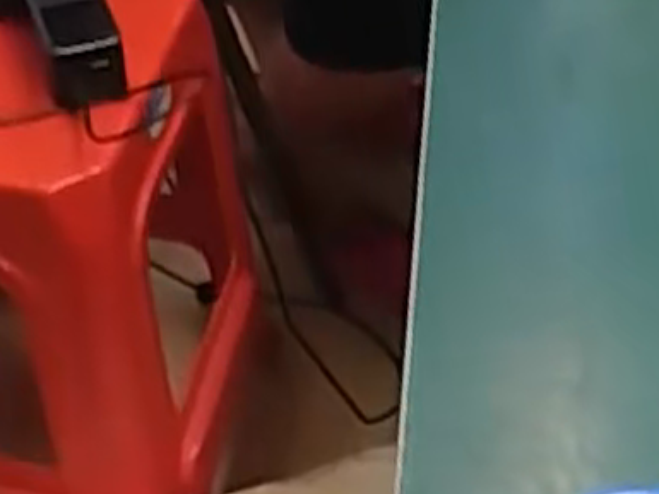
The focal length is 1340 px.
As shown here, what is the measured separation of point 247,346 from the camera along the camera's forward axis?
147.5cm

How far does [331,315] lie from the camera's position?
148.0 cm

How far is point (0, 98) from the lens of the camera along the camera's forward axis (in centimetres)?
101.0

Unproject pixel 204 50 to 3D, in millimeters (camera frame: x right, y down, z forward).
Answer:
(-103, -162, 1108)

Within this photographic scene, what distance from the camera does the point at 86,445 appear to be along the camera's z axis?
1.104m

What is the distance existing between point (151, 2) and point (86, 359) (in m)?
0.297

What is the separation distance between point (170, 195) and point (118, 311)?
0.897 feet

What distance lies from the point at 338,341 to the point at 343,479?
0.476 m

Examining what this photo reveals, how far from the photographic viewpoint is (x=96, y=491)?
113.0 centimetres

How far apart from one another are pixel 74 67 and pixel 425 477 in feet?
2.093

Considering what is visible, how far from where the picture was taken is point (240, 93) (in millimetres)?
1547

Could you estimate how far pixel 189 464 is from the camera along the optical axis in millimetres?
1169

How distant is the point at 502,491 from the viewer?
41.3 centimetres

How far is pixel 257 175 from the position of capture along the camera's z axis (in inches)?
61.39

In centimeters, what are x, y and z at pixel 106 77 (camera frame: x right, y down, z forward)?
(-16.2, -12.3, 97.5)

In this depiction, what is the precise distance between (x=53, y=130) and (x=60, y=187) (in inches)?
2.01

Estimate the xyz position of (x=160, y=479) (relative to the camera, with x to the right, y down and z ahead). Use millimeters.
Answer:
(-146, 200, 1139)
